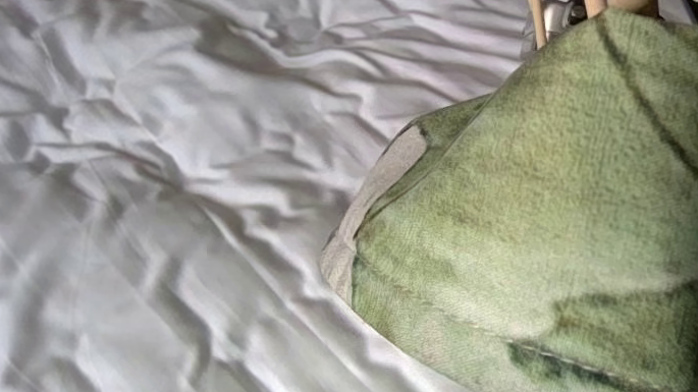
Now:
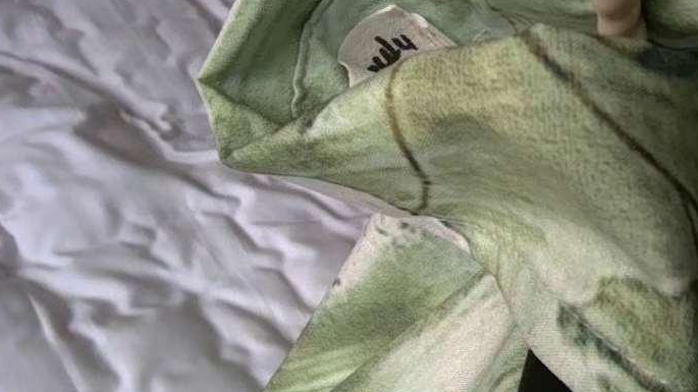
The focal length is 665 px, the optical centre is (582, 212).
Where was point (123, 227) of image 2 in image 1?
[264, 136]
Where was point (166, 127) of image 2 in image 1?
[273, 35]
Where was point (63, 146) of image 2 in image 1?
[190, 64]
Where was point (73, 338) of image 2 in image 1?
[252, 242]
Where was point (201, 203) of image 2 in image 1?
[326, 104]
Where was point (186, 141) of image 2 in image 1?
[295, 45]
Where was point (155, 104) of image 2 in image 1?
[256, 13]
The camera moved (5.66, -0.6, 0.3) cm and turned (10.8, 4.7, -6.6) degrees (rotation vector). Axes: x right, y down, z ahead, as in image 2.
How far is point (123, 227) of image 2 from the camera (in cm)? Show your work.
Match in image 1: (264, 136)
Lens distortion: small
With the camera's turn undone = (264, 136) rotated by (-10.8, -4.7, 6.6) degrees = (202, 220)
Shift in x = 202 − 123 = 79 px
Pixels from centre = 202 − 582 = -380 px
Depth = (focal length × move right − pixels from centre × move ahead) / shift = (665 × 5.66 − (-380) × 0.3) / 79 = (3763.9 − (-114)) / 79 = 3877.9 / 79 = 49.1 cm
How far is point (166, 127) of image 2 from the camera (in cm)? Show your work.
Match in image 1: (273, 35)
Lens distortion: small
With the camera's turn undone = (273, 35) rotated by (-10.8, -4.7, 6.6) degrees = (233, 122)
Shift in x = 233 − 166 = 67 px
Pixels from centre = 233 − 582 = -349 px
Depth = (focal length × move right − pixels from centre × move ahead) / shift = (665 × 5.66 − (-349) × 0.3) / 67 = (3763.9 − (-104.7)) / 67 = 3868.6 / 67 = 57.7 cm
